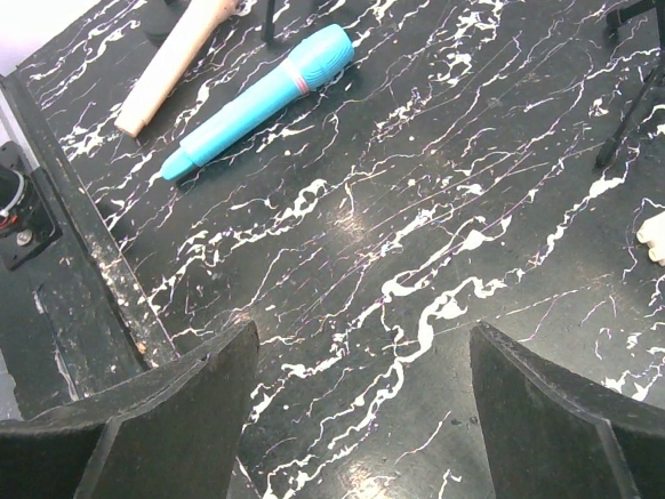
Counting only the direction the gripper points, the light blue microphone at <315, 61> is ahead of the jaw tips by 0.366 m.
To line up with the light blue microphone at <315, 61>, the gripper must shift left.
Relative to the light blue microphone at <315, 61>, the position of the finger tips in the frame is lower.
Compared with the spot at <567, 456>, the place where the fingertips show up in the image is higher.
